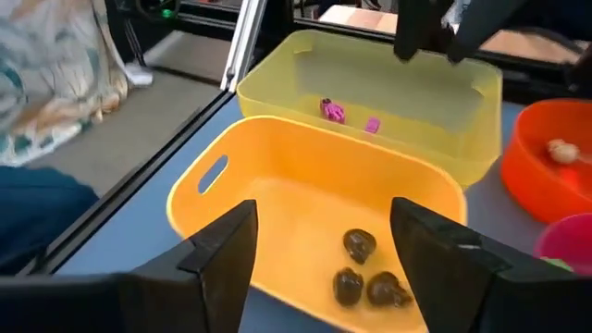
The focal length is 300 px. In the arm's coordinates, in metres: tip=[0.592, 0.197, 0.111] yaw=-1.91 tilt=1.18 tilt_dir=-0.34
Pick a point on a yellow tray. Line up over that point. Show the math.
Yellow tray: at (388, 102)
Spot straight below the gripper: (313, 320)
Offset right in the picture ≈ 0.087 m
Offset up in the picture ≈ 0.204 m
Picture right, in the arm's axes = (cos(yaw), sin(yaw)) = (cos(-1.91), sin(-1.91)) = (-0.333, -0.943)
Picture up, in the arm's axes = (-sin(yaw), cos(yaw)) = (0.943, -0.333)
Move = offset right × picture right + offset up × picture up = 0.087 × (-0.333, -0.943) + 0.204 × (0.943, -0.333) = (0.163, -0.150) m
Target = tip + move = (0.592, 0.197) + (0.163, -0.150) = (0.755, 0.047) m
Distance to move = √(0.163² + (-0.150)²) = 0.222 m
Lined up already (within 0.02 m)? 0.222 ≥ 0.02, so no
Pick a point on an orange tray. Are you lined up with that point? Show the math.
Orange tray: at (277, 200)
Spot straight below the gripper: (313, 320)
Offset right in the picture ≈ -0.025 m
Offset up in the picture ≈ 0.086 m
Picture right, in the arm's axes = (cos(yaw), sin(yaw)) = (cos(-1.91), sin(-1.91)) = (-0.333, -0.943)
Picture up, in the arm's axes = (-sin(yaw), cos(yaw)) = (0.943, -0.333)
Move = offset right × picture right + offset up × picture up = -0.025 × (-0.333, -0.943) + 0.086 × (0.943, -0.333) = (0.089, -0.005) m
Target = tip + move = (0.592, 0.197) + (0.089, -0.005) = (0.681, 0.192) m
Distance to move = √(0.089² + (-0.005)²) = 0.089 m
Lined up (within 0.02 m)? 0.089 ≥ 0.02, so no
